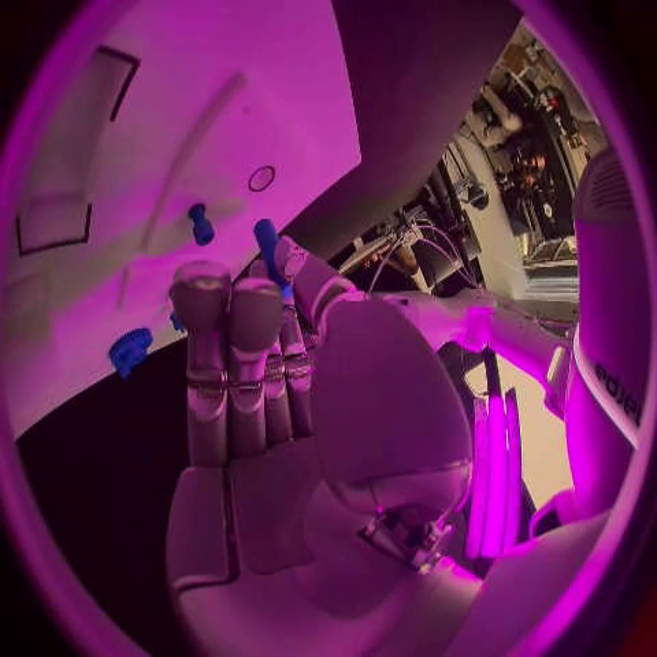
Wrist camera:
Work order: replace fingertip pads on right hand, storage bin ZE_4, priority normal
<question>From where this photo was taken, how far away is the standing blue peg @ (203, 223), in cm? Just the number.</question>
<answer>9.7</answer>
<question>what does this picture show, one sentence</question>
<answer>A magenta-tinted fisheye view of a robotic hand working near small blue parts on a light surface.</answer>
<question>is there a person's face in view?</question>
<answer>No, no face visible.</answer>
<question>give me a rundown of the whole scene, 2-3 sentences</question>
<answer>A robot hand with several jointed fingers reaches toward a pale surface with a few blue parts on or near it, including a toothed one. Everything has a strong magenta tint and the view is round, like a fisheye lens. Cluttered equipment and cables are visible in the background at the upper right.</answer>
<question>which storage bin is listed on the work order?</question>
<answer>ZE_4</answer>
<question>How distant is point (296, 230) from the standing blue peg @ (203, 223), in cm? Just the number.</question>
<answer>17.4</answer>
